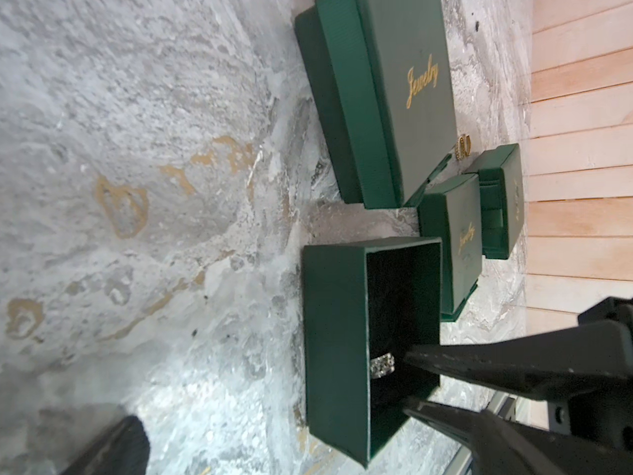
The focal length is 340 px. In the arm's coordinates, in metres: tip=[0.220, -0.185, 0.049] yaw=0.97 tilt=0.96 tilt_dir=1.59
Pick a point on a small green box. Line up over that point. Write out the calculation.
Small green box: at (451, 215)
Where the gripper would land: (229, 392)
Error right in the image ≈ 0.166 m
Error up in the image ≈ 0.068 m
Image right, in the arm's axes = (cos(yaw), sin(yaw)) = (cos(0.97), sin(0.97)) = (0.565, 0.825)
Image up, in the arm's axes = (-sin(yaw), cos(yaw)) = (-0.825, 0.565)
Move = error right × image right + error up × image up = 0.166 × (0.565, 0.825) + 0.068 × (-0.825, 0.565) = (0.038, 0.175) m
Target = tip + move = (0.220, -0.185) + (0.038, 0.175) = (0.258, -0.010) m
Length of the move = √(0.038² + 0.175²) = 0.179 m
Lined up before moving (within 0.02 m)? 0.179 ≥ 0.02, so no
